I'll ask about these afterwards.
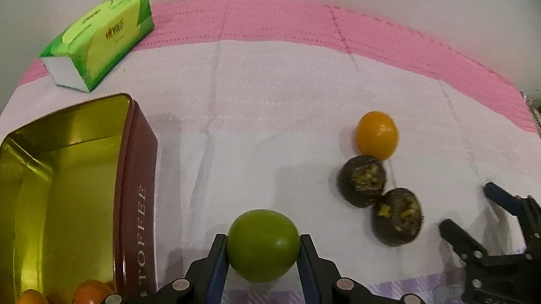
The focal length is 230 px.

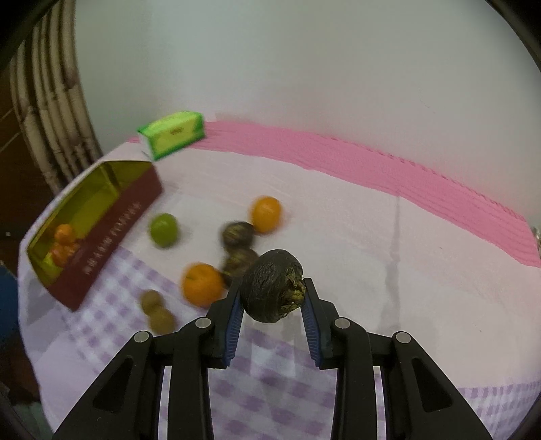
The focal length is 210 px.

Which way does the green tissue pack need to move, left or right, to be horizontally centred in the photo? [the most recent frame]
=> Right
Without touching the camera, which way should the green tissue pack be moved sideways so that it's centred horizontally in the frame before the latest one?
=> Right
